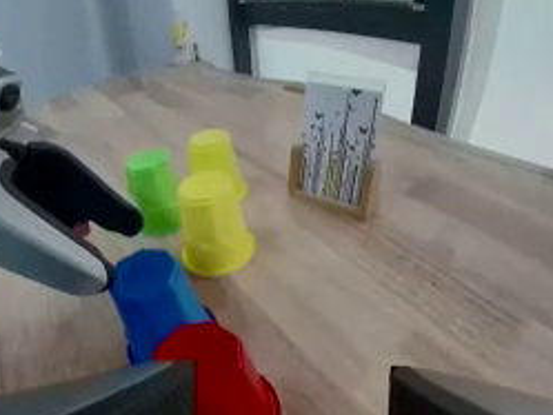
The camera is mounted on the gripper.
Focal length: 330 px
For the yellow plastic cup at pixel (220, 243), the width is 5.4 cm.
The yellow plastic cup at pixel (220, 243) lies at a distance from the blue cup at pixel (149, 289) of about 10.7 cm.
The length of the yellow plastic cup at pixel (220, 243) is about 9.4 cm.
The blue cup at pixel (149, 289) sits 19.2 cm from the camera.
Looking at the red cup at pixel (234, 405) and the yellow plastic cup at pixel (220, 243), the one further back is the yellow plastic cup.
The camera depth at the green plastic cup at pixel (149, 167) is 32.5 cm.
